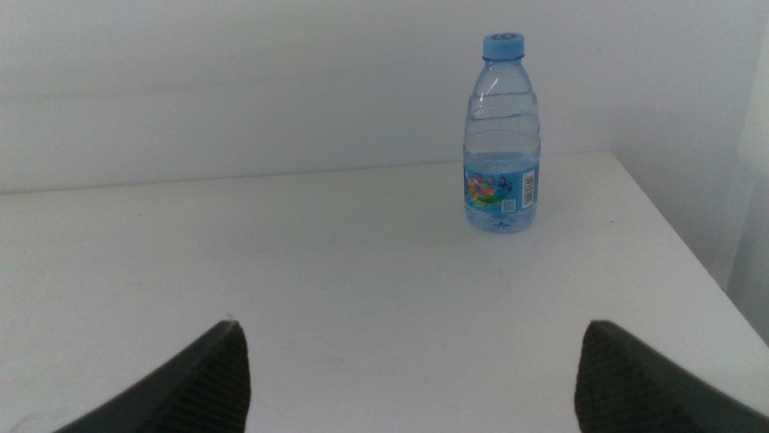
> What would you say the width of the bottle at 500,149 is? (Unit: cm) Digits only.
6.1
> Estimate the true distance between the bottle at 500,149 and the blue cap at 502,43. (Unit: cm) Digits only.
8.4
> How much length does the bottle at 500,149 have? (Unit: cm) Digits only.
16.5
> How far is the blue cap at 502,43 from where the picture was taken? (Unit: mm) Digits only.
426
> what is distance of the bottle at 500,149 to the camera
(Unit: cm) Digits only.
45.3
